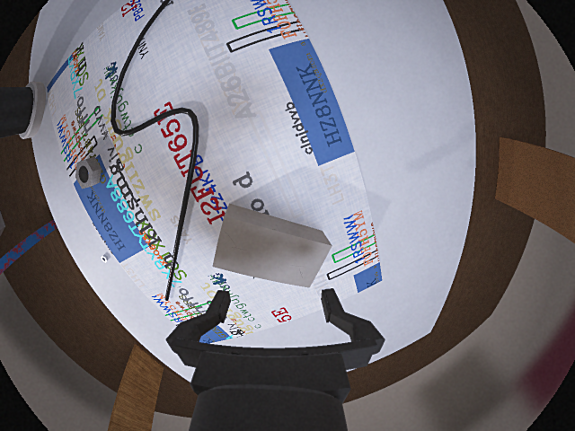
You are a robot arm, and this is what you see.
Of the block located at [269, 247] and the spot at pixel [204, 337], the more distant from the viewpoint is the spot at pixel [204, 337].
Between the spot at pixel [102, 334] and the nut located at [84, 174], the object deeper in the scene is the spot at pixel [102, 334].
Of the spot at pixel [119, 162] and the spot at pixel [253, 289], the more remote from the camera is the spot at pixel [253, 289].
The depth at the spot at pixel [418, 30] is 138 millimeters.
The camera is separated from the spot at pixel [260, 337] by 288 millimeters.
The block located at [269, 247] lies at a distance from the spot at pixel [418, 30] of about 330 millimeters.
The depth of the spot at pixel [340, 170] is 200 millimeters.
